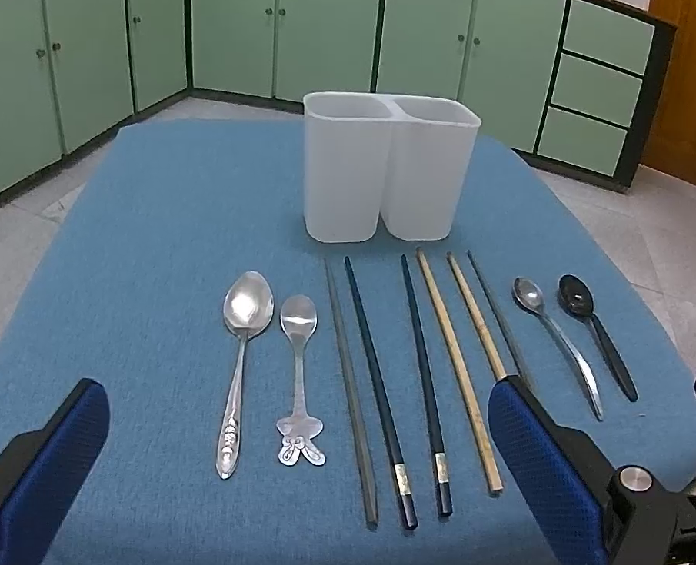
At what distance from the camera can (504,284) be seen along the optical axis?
0.413 m

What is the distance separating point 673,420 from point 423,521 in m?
0.229

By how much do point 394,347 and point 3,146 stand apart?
1.506 m

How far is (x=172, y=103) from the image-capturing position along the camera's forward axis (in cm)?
207.2

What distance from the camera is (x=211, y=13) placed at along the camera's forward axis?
186.7cm

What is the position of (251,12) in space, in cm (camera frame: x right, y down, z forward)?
(-41.0, -119.7, 181.9)

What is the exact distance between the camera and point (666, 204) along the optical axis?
72.31 inches

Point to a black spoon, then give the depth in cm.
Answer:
(599, 330), 36.2 cm

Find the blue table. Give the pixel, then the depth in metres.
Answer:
(161,261), 0.383 metres

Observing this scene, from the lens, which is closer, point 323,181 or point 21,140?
point 323,181

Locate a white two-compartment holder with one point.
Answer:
(389, 165)

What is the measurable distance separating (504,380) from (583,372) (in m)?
0.265

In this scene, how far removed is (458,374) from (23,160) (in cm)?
160.0

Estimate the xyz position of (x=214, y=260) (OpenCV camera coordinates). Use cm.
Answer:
(-11.4, -1.8, 39.3)

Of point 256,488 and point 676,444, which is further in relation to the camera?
point 676,444

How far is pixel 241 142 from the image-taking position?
58.1cm

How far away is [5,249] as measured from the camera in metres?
1.121

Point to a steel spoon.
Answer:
(528,295)

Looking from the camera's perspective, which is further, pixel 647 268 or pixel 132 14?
pixel 132 14

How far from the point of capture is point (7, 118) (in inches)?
45.80

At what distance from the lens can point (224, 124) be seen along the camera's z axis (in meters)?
0.623
